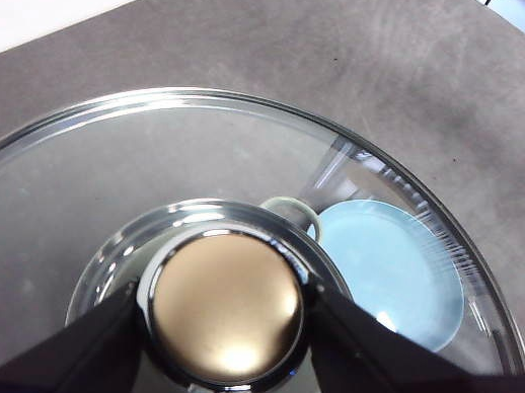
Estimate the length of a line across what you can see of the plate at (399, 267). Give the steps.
Actual size ≈ 20.0 cm
Opposite edges: (353, 199), (444, 346)
Size in the image = √((444 - 353)² + (346 - 199)²) = 173 px
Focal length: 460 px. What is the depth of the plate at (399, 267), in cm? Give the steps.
Distance from the camera = focal length · actual size / size in the image = 460 · 20.0 / 173 = 53.2 cm
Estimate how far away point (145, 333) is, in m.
0.11
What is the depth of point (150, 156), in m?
0.62
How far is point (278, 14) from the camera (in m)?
0.82
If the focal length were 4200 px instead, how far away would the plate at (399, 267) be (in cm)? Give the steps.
Distance from the camera = focal length · actual size / size in the image = 4200 · 20.0 / 173 = 485.5 cm
